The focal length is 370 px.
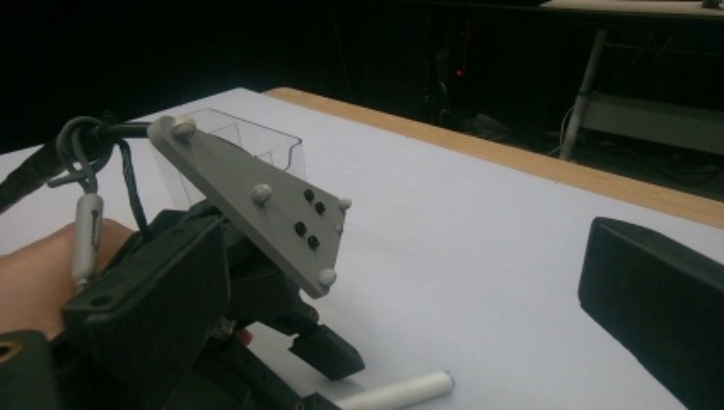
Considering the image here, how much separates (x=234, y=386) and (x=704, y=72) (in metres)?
2.08

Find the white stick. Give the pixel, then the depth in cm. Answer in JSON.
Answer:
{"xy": [402, 390], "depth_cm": 20.3}

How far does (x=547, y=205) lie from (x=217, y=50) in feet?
3.30

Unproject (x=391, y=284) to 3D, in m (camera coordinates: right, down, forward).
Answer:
(0.024, 0.061, 0.288)

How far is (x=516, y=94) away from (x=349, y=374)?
206.3cm

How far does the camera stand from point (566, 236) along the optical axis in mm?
328

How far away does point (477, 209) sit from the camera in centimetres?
36.7

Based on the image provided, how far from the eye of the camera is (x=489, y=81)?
6.866ft

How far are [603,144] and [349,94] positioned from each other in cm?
140.8

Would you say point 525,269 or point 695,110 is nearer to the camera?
point 525,269

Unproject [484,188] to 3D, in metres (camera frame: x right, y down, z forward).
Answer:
(0.132, -0.019, 0.398)

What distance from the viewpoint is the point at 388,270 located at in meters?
0.30

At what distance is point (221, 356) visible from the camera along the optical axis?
0.489 feet

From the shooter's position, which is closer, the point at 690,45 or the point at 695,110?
the point at 695,110

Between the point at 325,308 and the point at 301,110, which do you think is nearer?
the point at 325,308

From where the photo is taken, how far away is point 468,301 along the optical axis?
271 mm

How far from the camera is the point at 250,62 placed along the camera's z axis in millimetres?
1169

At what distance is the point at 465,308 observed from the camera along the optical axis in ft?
0.87
